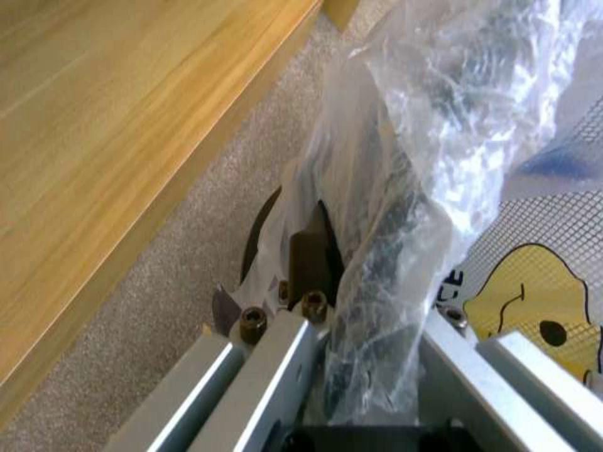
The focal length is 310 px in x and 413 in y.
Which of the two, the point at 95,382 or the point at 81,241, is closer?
the point at 81,241

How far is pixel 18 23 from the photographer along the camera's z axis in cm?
29.0

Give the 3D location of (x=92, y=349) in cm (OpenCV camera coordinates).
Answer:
(-22.3, 9.8, 32.4)

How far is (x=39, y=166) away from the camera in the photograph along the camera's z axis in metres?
0.262

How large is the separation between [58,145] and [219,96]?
0.159 m

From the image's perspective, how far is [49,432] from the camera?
0.973 feet

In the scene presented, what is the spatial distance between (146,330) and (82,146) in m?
0.162

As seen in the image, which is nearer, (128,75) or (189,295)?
(128,75)

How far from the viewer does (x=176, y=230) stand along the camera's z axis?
0.385 m

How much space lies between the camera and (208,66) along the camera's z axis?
355mm

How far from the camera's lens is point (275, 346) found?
0.087 m

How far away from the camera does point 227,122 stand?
38.1 cm

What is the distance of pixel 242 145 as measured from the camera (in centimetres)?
44.8

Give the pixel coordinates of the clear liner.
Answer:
(402,206)

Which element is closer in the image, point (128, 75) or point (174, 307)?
point (128, 75)

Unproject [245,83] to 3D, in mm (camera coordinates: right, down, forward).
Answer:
(-66, -131, 370)

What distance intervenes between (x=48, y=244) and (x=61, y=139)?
0.246 feet

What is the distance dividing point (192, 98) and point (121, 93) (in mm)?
69
